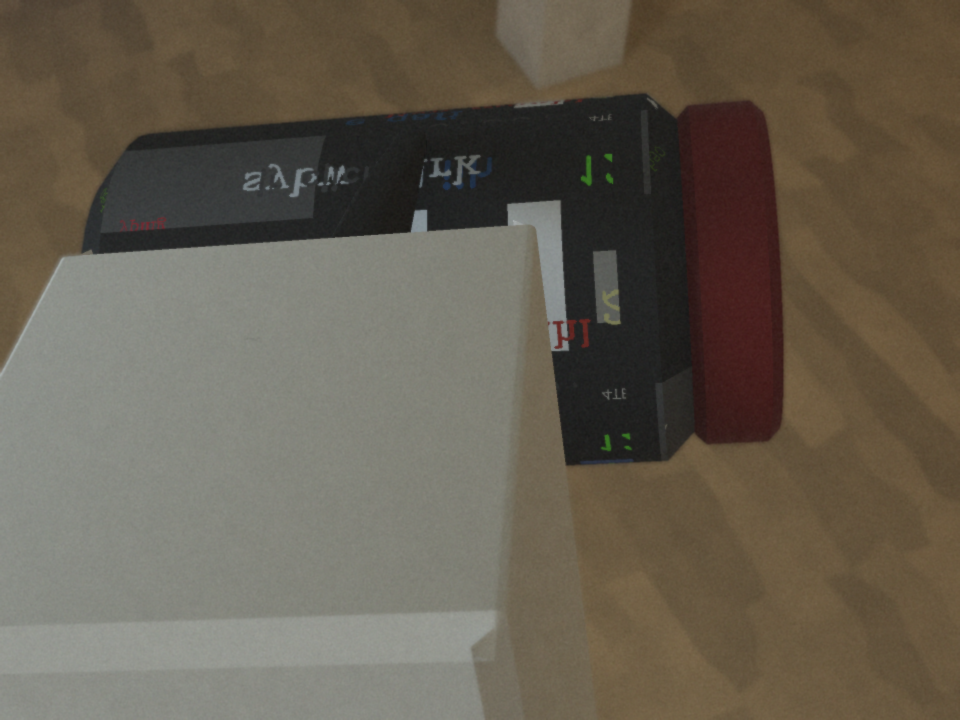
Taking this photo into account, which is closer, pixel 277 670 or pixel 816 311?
pixel 277 670

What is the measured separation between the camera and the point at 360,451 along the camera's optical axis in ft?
0.43

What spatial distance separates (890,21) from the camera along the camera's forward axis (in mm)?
2228

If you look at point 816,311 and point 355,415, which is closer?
point 355,415

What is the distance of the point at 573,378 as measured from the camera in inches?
9.20

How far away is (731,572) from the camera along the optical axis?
160.4 cm

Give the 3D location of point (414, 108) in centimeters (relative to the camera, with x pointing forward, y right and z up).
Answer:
(205.8, -9.5, 36.3)

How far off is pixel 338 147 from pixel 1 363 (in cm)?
160.0

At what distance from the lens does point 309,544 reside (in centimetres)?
12.2

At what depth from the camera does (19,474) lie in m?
0.13

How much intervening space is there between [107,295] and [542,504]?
0.174 feet

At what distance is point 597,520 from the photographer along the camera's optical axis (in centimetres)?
163.9

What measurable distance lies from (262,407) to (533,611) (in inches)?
1.28

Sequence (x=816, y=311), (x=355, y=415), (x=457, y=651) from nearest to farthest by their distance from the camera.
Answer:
(x=457, y=651)
(x=355, y=415)
(x=816, y=311)

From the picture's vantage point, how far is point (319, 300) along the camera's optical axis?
0.15 metres

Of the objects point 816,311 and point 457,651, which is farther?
point 816,311

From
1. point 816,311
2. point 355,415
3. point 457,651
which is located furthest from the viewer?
point 816,311

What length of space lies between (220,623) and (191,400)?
0.03m

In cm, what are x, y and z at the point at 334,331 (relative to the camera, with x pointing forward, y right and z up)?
(14.6, -1.5, 0.3)

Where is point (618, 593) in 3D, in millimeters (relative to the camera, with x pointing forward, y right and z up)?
(1582, 154, -259)

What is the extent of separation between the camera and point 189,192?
24.3cm

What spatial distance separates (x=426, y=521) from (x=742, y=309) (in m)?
0.12

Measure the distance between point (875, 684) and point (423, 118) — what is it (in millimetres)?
1402
